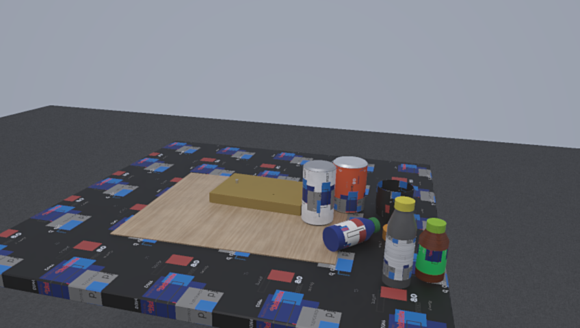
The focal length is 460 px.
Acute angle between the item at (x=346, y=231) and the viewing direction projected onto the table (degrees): 54
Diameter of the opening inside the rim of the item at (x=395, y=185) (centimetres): 7.6
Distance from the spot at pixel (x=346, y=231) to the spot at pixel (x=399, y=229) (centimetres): 14.1
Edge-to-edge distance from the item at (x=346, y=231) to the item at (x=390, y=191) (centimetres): 8.7
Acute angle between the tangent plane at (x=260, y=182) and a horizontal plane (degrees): 0
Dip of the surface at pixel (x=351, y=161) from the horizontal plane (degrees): 0
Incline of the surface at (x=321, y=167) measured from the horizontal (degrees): 2
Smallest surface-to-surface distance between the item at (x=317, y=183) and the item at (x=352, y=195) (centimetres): 2.8
